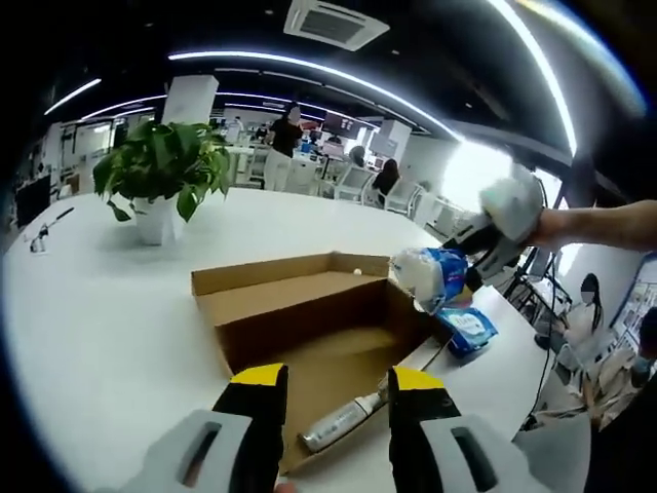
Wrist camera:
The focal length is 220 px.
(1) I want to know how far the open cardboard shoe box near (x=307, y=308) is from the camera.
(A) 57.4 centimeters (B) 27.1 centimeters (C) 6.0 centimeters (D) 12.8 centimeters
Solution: B
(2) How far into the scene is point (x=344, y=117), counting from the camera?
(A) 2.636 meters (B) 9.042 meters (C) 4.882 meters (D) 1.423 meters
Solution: A
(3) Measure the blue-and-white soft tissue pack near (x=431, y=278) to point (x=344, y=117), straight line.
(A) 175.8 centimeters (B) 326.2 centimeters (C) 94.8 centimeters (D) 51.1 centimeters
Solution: B
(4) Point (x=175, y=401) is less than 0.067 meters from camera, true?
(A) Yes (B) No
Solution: B
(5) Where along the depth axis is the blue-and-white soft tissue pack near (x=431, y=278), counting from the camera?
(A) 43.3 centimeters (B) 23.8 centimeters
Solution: B
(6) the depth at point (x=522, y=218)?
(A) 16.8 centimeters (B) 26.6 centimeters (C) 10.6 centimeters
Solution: A
